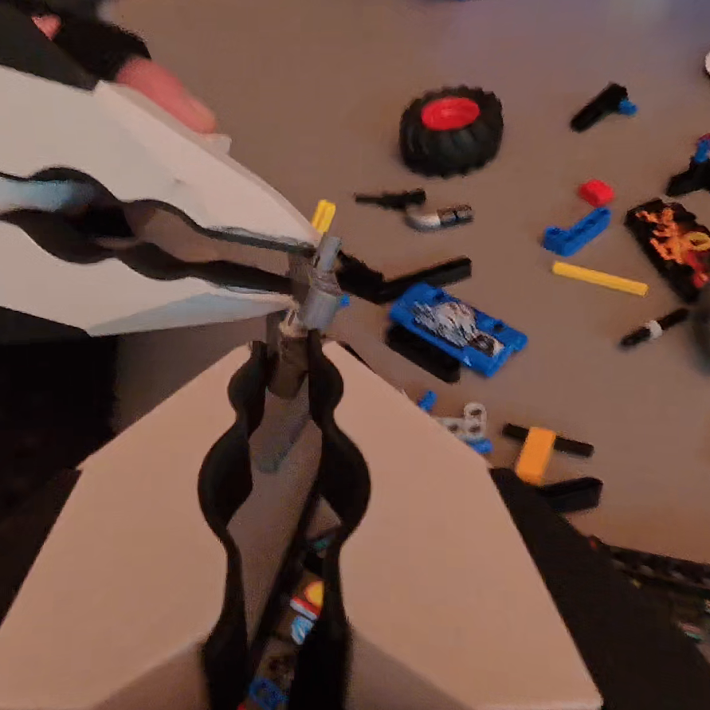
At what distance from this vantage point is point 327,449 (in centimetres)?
10.4

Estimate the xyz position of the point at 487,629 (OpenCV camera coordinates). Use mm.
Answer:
(14, 31, 71)

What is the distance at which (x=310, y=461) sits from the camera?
252mm

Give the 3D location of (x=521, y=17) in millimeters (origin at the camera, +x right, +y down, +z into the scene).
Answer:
(111, -231, 486)

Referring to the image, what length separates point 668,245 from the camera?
29.5 cm

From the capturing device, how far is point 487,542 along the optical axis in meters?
0.083

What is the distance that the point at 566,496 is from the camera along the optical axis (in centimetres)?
21.6

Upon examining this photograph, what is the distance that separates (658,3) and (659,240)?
25.1cm

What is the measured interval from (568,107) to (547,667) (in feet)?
1.261

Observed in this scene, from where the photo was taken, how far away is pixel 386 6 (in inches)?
21.37

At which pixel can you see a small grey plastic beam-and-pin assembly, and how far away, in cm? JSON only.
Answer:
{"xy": [303, 304], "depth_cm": 14.5}

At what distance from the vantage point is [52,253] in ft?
0.548

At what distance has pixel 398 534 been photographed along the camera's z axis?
0.272 ft
